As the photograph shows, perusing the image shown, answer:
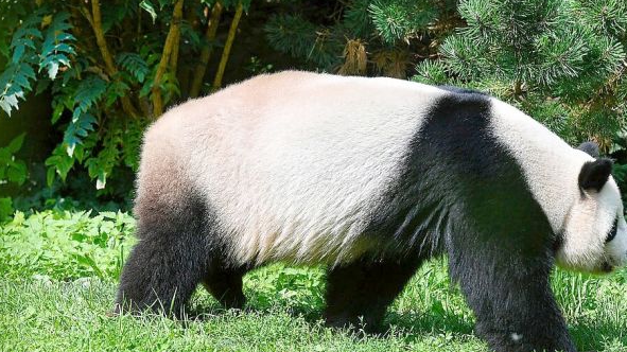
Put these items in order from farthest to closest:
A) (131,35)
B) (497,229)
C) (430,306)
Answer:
(131,35)
(430,306)
(497,229)

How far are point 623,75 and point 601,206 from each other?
11.6ft

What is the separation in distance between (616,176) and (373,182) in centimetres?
727

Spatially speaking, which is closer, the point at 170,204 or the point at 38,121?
the point at 170,204

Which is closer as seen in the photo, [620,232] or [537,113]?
[620,232]

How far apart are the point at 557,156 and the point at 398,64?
19.7ft

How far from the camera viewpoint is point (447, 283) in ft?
46.9

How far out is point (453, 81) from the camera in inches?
574

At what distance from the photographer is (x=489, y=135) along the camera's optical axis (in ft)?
33.3

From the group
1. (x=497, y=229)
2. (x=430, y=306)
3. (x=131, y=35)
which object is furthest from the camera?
(x=131, y=35)

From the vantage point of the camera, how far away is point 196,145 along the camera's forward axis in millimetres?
10997

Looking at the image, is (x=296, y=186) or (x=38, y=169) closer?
(x=296, y=186)

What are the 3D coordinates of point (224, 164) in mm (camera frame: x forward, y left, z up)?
(10906, 495, 62)

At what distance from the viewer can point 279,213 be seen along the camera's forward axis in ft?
35.4

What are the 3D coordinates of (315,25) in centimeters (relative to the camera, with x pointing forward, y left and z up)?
(1810, -2, 138)

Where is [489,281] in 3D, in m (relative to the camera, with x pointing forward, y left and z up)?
(9.91, -0.89, -0.53)

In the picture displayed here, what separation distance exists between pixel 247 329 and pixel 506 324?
1.66m

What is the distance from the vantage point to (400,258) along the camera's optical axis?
11.1 m

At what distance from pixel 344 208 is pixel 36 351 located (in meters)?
2.00

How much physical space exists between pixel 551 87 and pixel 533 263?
4017mm

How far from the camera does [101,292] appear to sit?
12.5 m

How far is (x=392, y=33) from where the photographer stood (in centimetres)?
1525

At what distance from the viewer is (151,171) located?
1107 cm
